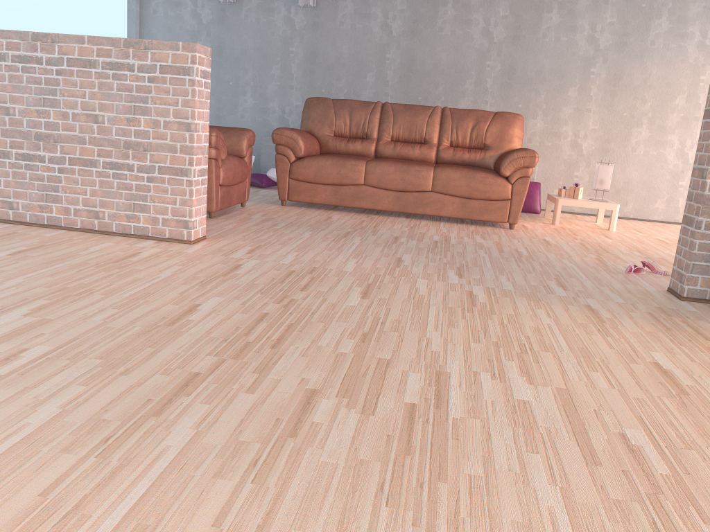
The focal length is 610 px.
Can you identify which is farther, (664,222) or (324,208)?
(664,222)

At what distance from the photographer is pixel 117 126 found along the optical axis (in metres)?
3.32

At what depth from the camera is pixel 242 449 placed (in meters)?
1.33

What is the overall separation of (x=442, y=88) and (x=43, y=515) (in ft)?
20.0

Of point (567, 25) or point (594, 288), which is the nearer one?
point (594, 288)

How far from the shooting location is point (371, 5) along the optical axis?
645cm

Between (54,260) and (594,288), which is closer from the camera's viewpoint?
(54,260)

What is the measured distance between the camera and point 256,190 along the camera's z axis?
20.4 ft

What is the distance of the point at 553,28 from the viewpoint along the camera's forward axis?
6.23 meters

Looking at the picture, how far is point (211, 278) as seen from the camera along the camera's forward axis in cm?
271

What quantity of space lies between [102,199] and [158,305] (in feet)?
4.69

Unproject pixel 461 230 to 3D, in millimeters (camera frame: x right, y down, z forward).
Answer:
(821, -275, 4742)

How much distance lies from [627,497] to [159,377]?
1171 mm

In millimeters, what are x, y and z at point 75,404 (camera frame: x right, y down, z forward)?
(-667, 331, 1470)

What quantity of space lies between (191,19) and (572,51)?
13.4ft

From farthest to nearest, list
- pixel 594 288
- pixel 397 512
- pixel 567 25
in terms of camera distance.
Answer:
pixel 567 25, pixel 594 288, pixel 397 512

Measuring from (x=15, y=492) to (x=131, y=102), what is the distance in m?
2.58

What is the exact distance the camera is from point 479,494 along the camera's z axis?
48.8 inches

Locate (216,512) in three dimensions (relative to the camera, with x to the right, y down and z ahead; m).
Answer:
(-0.25, 0.45, 1.11)

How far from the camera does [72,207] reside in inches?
136

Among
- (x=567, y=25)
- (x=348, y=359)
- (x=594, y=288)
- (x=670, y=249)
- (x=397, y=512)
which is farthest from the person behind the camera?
(x=567, y=25)

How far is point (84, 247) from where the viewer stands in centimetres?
309

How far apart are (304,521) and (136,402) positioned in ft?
2.01
